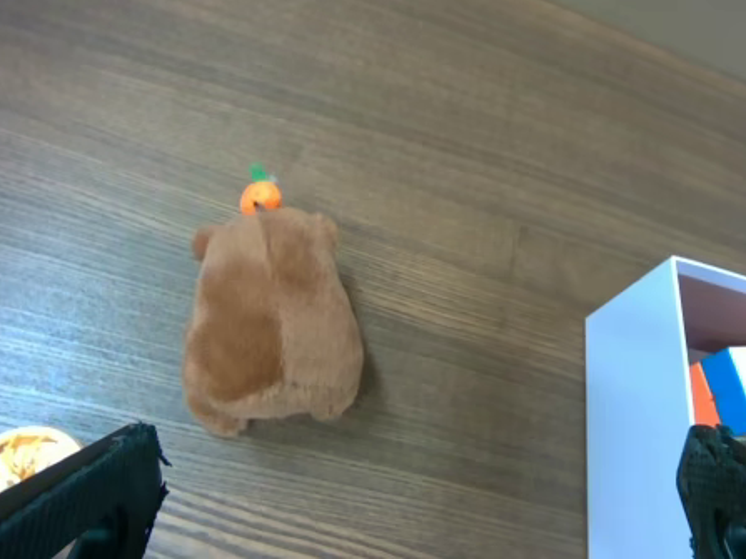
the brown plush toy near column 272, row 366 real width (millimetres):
68
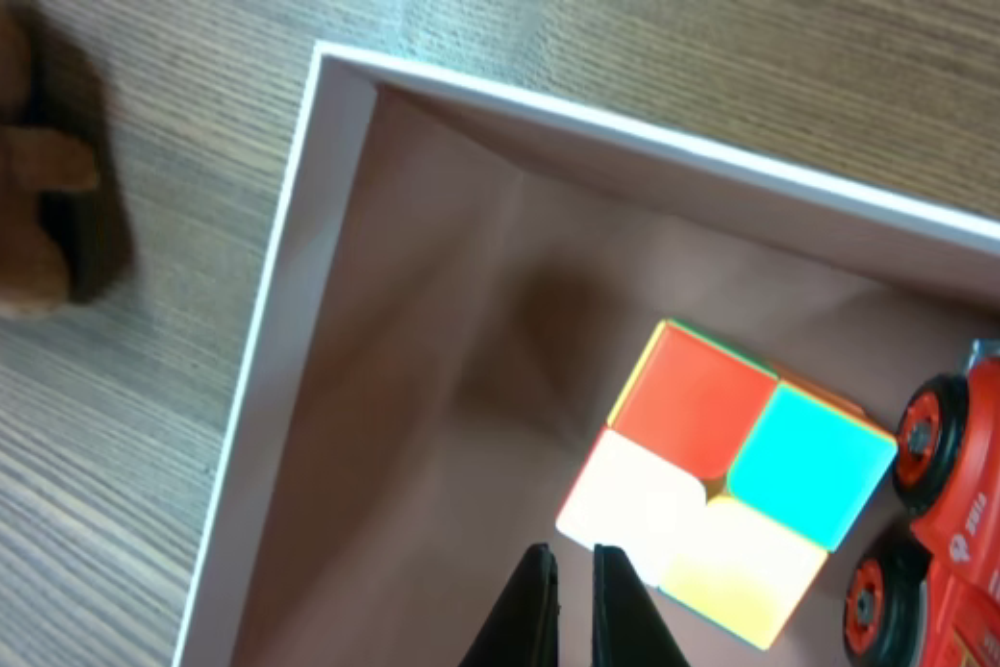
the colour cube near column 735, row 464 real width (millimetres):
50
